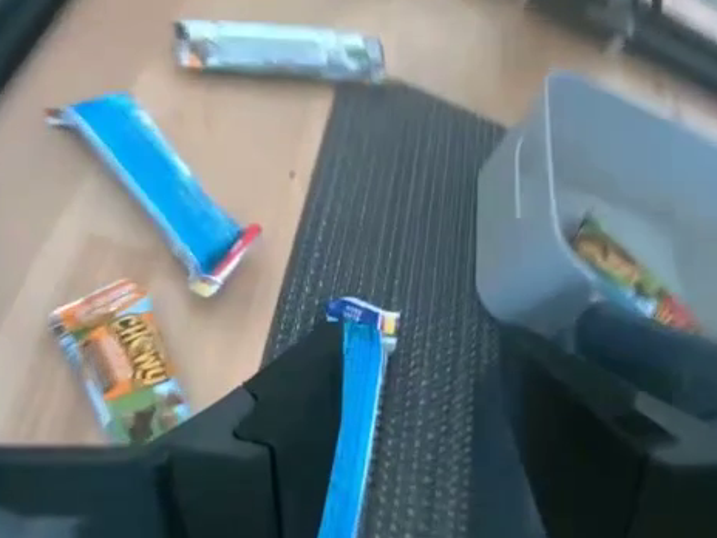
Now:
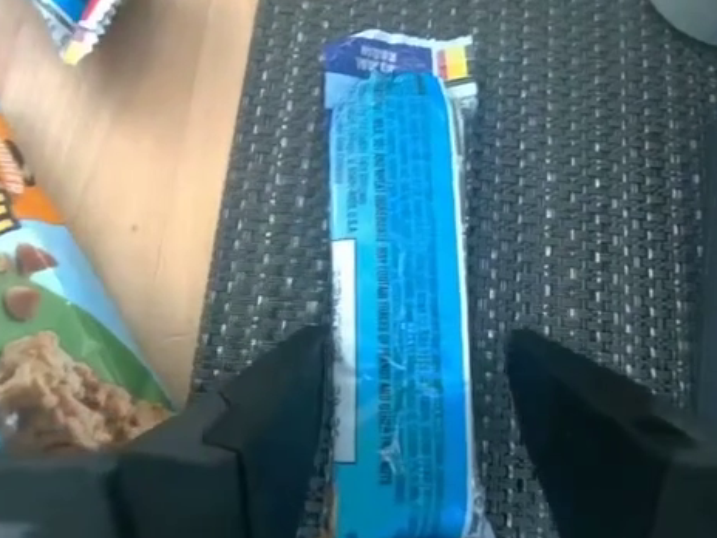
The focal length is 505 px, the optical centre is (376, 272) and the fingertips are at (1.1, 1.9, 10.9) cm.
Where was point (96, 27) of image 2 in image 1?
[220, 281]
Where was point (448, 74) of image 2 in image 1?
[385, 330]
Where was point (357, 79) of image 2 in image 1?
[341, 321]
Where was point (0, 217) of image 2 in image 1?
[160, 373]
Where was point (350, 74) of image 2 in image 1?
[338, 318]
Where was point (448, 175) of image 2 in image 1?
[375, 385]
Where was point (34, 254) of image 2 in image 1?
[175, 395]
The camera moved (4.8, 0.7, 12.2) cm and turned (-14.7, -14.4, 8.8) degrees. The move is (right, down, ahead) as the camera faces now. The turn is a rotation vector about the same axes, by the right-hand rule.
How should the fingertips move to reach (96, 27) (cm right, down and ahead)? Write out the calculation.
Match in image 1: (220, 281)
Lens distortion: small
Corrected for the turn = (220, 281) rotated by (14.7, 14.4, -8.8) degrees = (343, 165)
Parallax in x = 343 - 96 = 247 px
Pixels from centre = 343 - 376 = -33 px
Depth = (focal length · move right - pixels from centre · move ahead) / parallax = (505 · 4.8 - (-33) · 12.2) / 247 = (2424 - (-402.6)) / 247 = 2826.6 / 247 = 11.4 cm
Right of the camera = (x - centre x) · depth / focal length = (96 - 376) · 11.4 / 505 = -6.3 cm
Down from the camera = (y - centre y) · depth / focal length = (27 - 272) · 11.4 / 505 = -5.5 cm
From the fingertips = (right, down, depth) - fingertips = (-6.3, -5.5, 11.4) - (1.1, 1.9, 10.9) = (-7.4, -7.4, 0.5) cm
Between the fingers? no
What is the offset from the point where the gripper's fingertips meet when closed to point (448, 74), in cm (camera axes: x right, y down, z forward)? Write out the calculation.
Match in image 1: (385, 330)
Lens distortion: small
Corrected for the turn = (385, 330) rotated by (14.7, 14.4, -8.8) degrees = (515, 187)
Parallax in y = 187 - 74 = 113 px
Pixels from centre = 187 - 272 = -85 px
Depth = (focal length · move down - pixels from centre · move ahead) / parallax = (505 · 0.7 - (-85) · 12.2) / 113 = (353.5 - (-1037)) / 113 = 1390.5 / 113 = 12.3 cm
Right of the camera = (x - centre x) · depth / focal length = (448 - 376) · 12.3 / 505 = 1.8 cm
Down from the camera = (y - centre y) · depth / focal length = (74 - 272) · 12.3 / 505 = -4.8 cm
From the fingertips = (right, down, depth) - fingertips = (1.8, -4.8, 12.3) - (1.1, 1.9, 10.9) = (0.7, -6.7, 1.4) cm
Between the fingers? no
